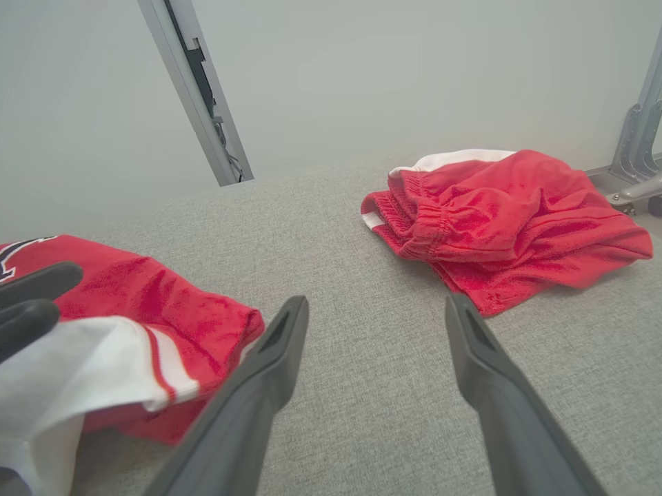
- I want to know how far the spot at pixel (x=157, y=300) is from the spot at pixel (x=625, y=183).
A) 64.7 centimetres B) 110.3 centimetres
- B) 110.3 centimetres
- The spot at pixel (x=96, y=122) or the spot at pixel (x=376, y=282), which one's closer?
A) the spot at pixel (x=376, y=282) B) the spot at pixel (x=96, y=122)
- A) the spot at pixel (x=376, y=282)
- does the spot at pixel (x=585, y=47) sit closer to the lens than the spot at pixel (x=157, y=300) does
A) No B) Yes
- A) No
